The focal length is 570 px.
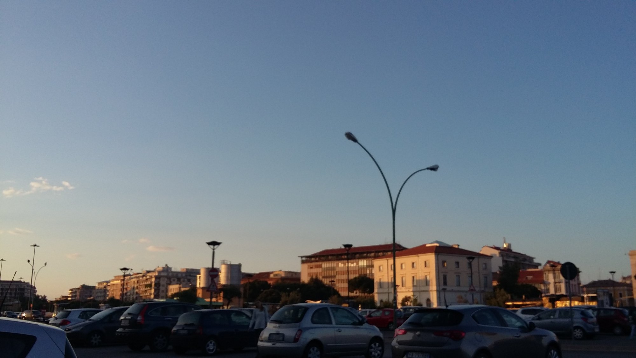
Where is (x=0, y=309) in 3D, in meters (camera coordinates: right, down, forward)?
(-3.18, 1.31, 5.73)

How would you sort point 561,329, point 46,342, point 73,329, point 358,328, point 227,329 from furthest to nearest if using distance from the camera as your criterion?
point 561,329 → point 73,329 → point 227,329 → point 358,328 → point 46,342

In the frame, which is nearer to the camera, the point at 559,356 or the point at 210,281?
the point at 559,356

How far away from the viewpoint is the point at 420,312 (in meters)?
11.8

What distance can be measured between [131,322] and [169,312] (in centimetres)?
139

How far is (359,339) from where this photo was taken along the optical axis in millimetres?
15203

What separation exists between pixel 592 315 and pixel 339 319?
56.4 ft

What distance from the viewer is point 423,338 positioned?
11.0m

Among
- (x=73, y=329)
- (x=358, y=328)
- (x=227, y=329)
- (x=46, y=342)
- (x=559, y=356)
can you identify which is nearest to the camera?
(x=46, y=342)

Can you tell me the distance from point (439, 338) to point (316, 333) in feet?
13.5

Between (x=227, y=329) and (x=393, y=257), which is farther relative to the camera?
(x=393, y=257)

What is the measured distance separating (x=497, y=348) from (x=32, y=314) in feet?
160

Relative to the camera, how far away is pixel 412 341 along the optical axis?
36.8 feet

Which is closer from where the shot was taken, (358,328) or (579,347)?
(358,328)

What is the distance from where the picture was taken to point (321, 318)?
14.5m

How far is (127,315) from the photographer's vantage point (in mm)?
20469

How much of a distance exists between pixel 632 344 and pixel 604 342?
217 cm

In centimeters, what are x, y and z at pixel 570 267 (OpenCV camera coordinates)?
(864, 303, 1958)

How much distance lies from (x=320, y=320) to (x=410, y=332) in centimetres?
357

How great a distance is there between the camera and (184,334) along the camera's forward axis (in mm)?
18016

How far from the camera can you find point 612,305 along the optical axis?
66.4 meters

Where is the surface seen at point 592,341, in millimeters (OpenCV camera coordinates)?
(11883, 7018, 24734)

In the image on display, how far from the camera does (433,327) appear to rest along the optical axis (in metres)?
11.1
